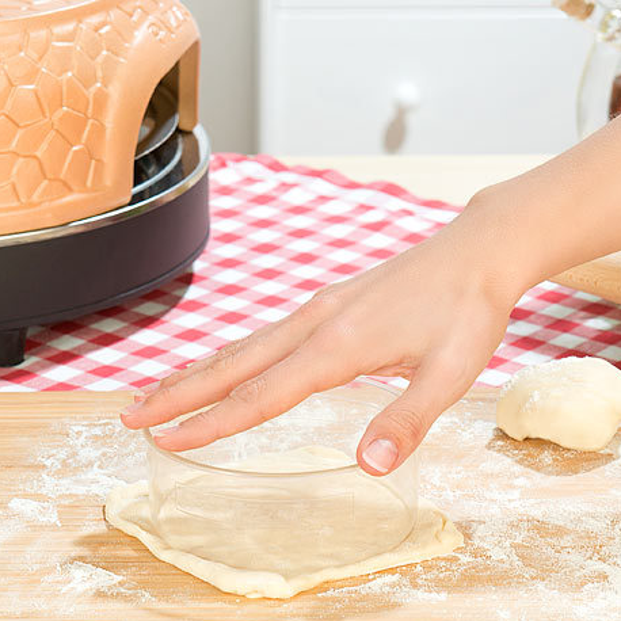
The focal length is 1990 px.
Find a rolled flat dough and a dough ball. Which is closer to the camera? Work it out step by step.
Rolled flat dough: pixel (293, 543), depth ≈ 75.8 cm
Dough ball: pixel (567, 403), depth ≈ 83.9 cm
Depths: 75.8 < 83.9
Closer: rolled flat dough
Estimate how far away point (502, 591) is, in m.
0.746
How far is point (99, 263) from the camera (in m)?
0.925
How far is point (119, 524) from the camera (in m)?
0.780
